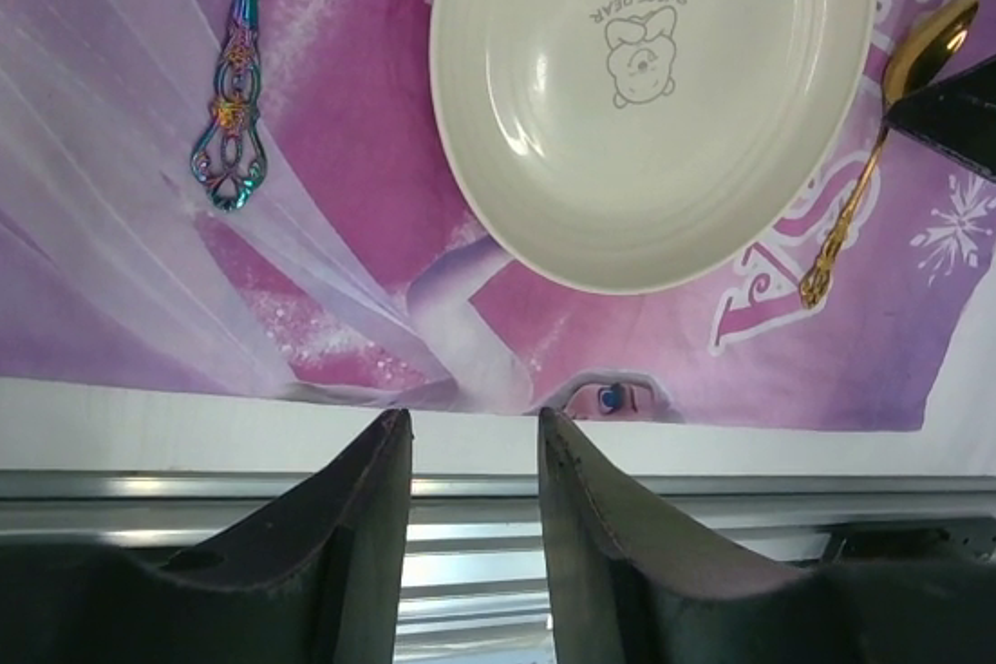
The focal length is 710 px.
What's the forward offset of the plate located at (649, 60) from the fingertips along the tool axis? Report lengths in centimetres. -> approximately 19.4 centimetres
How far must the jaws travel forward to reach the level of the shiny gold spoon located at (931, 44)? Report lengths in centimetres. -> approximately 23.7 centimetres
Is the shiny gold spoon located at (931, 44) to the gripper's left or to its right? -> right
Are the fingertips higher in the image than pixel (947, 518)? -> yes
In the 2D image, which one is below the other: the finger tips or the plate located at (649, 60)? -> the finger tips
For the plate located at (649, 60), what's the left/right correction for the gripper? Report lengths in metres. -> 0.072 metres to the right
